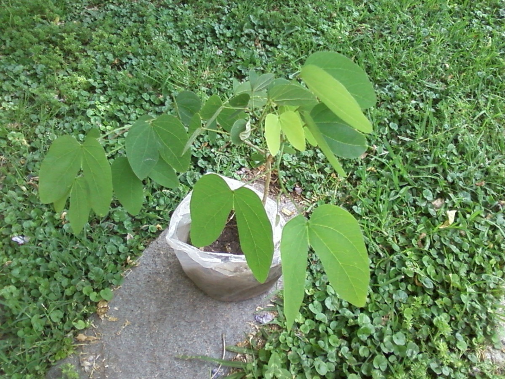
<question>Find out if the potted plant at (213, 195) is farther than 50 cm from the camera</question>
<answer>Yes</answer>
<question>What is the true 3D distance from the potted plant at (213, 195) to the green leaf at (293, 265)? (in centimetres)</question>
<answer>17.3 cm</answer>
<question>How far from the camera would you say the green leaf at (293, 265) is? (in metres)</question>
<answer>0.715 m</answer>
